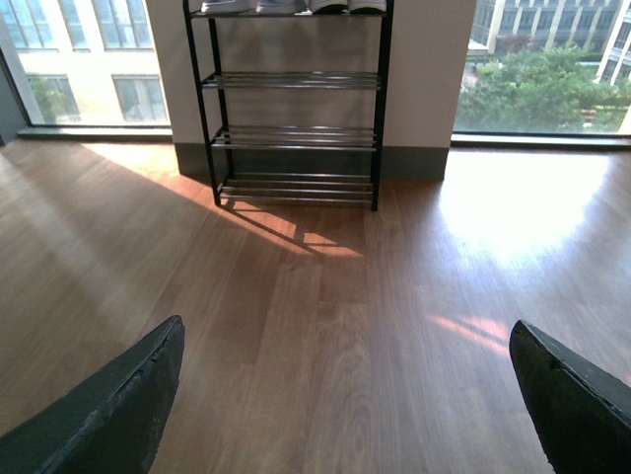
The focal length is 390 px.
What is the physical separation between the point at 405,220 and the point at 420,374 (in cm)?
54.2

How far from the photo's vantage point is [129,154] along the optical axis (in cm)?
156.6

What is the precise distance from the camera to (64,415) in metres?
0.07

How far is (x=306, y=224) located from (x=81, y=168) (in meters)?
0.94

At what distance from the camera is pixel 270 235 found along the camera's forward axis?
1.06 metres

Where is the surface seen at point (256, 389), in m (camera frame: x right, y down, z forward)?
(-0.100, 0.251, 0.665)

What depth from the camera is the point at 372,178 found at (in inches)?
50.29

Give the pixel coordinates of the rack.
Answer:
[297, 110]

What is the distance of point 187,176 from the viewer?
4.580 feet

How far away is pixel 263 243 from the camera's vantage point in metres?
1.03

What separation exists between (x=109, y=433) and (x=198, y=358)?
696mm

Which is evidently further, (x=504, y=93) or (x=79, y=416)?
(x=504, y=93)

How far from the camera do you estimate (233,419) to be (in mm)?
622

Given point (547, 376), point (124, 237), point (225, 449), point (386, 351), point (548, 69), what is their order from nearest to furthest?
1. point (547, 376)
2. point (225, 449)
3. point (386, 351)
4. point (124, 237)
5. point (548, 69)

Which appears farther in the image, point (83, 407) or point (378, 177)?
point (378, 177)

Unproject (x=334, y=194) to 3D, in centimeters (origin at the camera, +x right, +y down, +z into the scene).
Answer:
(6.1, -15.5, 127.6)

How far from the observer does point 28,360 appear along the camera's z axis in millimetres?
712

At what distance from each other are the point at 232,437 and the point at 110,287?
477 mm
